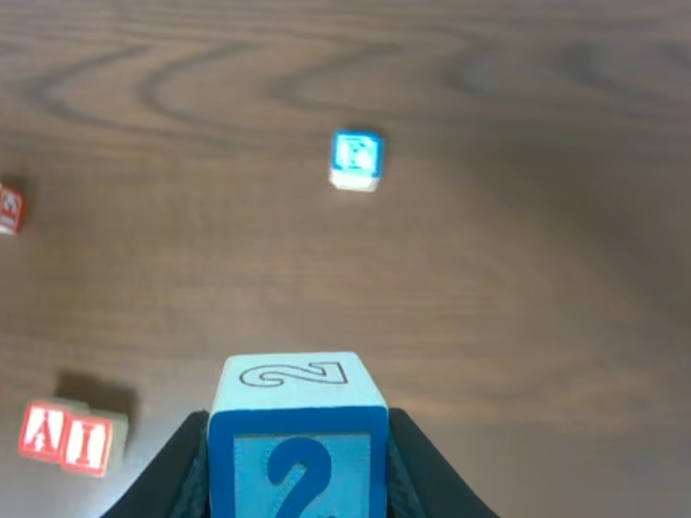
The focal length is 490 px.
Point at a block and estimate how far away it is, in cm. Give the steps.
Pixel: (300, 413)
Edge pixels: (208, 447), (386, 447)
Span in the image = 386 - 208 = 178 px
True span ~ 2.8 cm
Distance = focal length * true span / span in the image = 490 * 2.8 / 178 = 7.7 cm
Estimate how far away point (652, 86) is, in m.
0.370
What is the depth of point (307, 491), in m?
0.078
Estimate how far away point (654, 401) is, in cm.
33.3
